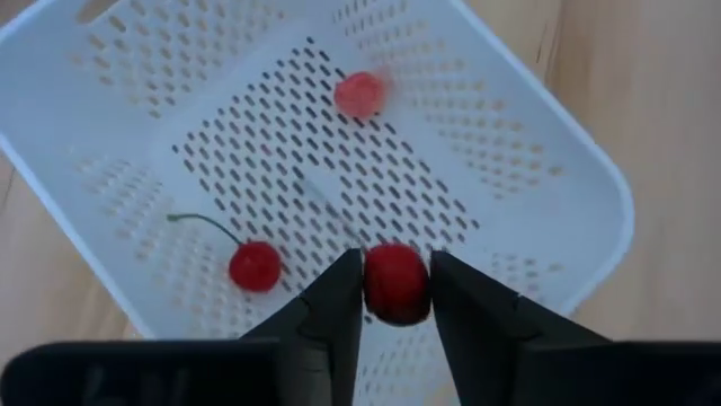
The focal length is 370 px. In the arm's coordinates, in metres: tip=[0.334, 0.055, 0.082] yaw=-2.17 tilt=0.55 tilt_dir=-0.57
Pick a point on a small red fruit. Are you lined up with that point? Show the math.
Small red fruit: pixel (394, 283)
Going straight down, the gripper lands at: (396, 270)
Offset right in the picture: about -0.001 m
Offset up in the picture: about -0.003 m
Picture right, in the arm's axes = (cos(yaw), sin(yaw)) = (cos(-2.17), sin(-2.17)) = (-0.564, -0.826)
Picture up, in the arm's axes = (-sin(yaw), cos(yaw)) = (0.826, -0.564)
Move = offset right * picture right + offset up * picture up = -0.001 * (-0.564, -0.826) + (-0.003) * (0.826, -0.564) = (-0.002, 0.003) m
Target = tip + move = (0.334, 0.055) + (-0.002, 0.003) = (0.332, 0.058) m
Length of the move = sqrt((-0.002)^2 + 0.003^2) = 0.004 m
Lined up (within 0.02 m)? 0.004 < 0.02, so yes
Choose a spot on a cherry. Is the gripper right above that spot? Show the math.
Cherry: pixel (256, 267)
Going straight down, the gripper lands at: (396, 270)
Offset right in the picture: about -0.064 m
Offset up in the picture: about 0.003 m
Picture right, in the arm's axes = (cos(yaw), sin(yaw)) = (cos(-2.17), sin(-2.17)) = (-0.564, -0.826)
Picture up, in the arm's axes = (-sin(yaw), cos(yaw)) = (0.826, -0.564)
Move = offset right * picture right + offset up * picture up = -0.064 * (-0.564, -0.826) + 0.003 * (0.826, -0.564) = (0.039, 0.051) m
Target = tip + move = (0.334, 0.055) + (0.039, 0.051) = (0.373, 0.106) m
Length of the move = sqrt(0.039^2 + 0.051^2) = 0.064 m
Lined up (within 0.02 m)? 0.064 >= 0.02, so no
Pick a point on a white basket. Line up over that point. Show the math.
White basket: pixel (563, 169)
Going straight down, the gripper lands at: (396, 270)
Offset right in the picture: about 0.060 m
Offset up in the picture: about 0.035 m
Picture right, in the arm's axes = (cos(yaw), sin(yaw)) = (cos(-2.17), sin(-2.17)) = (-0.564, -0.826)
Picture up, in the arm's axes = (-sin(yaw), cos(yaw)) = (0.826, -0.564)
Move = offset right * picture right + offset up * picture up = 0.060 * (-0.564, -0.826) + 0.035 * (0.826, -0.564) = (-0.005, -0.069) m
Target = tip + move = (0.334, 0.055) + (-0.005, -0.069) = (0.329, -0.014) m
Length of the move = sqrt((-0.005)^2 + (-0.069)^2) = 0.069 m
Lined up before the move (within 0.02 m)? 0.069 >= 0.02, so no
